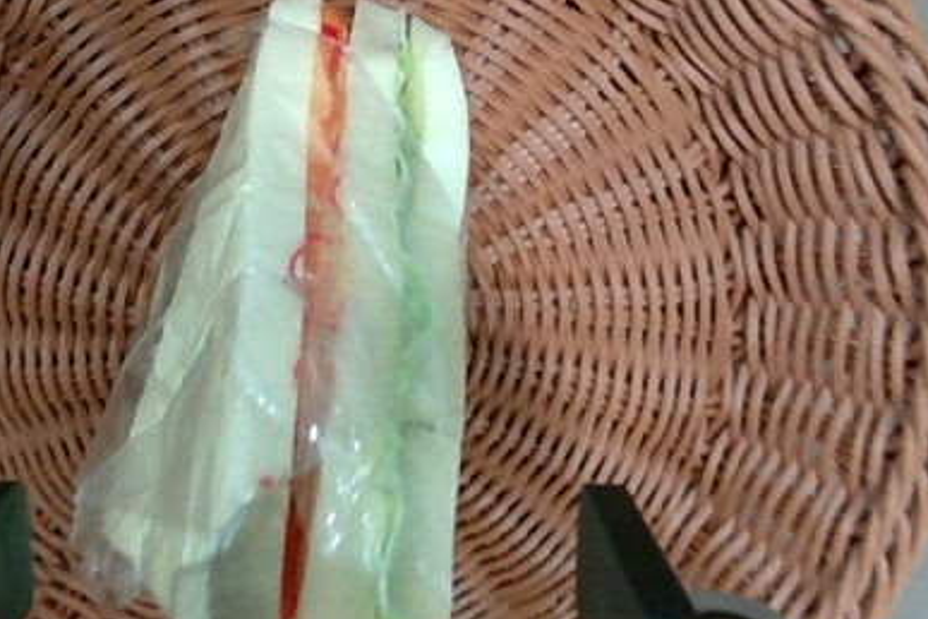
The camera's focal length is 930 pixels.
Query: If the photo were rotated a quarter turn counterclockwise, would the reddish-brown wicker basket at pixel (734, 92) end up nearer the top or bottom?
Result: Top.
Query: Would the horizontal pixel coordinate of the centre be larger than that of the sandwich at pixel (315, 356)?
Result: Yes.
Query: Does dragging the sandwich at pixel (315, 356) rightward take it away from the middle of the image?
Result: No.
